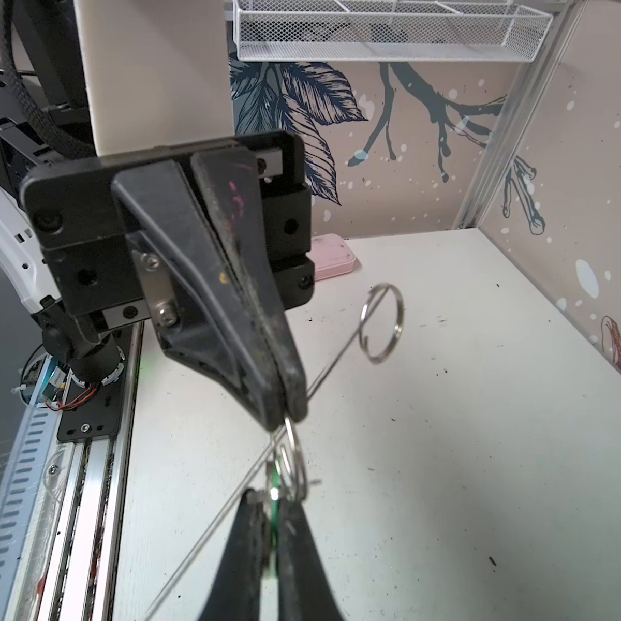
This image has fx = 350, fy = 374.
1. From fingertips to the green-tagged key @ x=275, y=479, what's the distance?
About 1.1 cm straight-line.
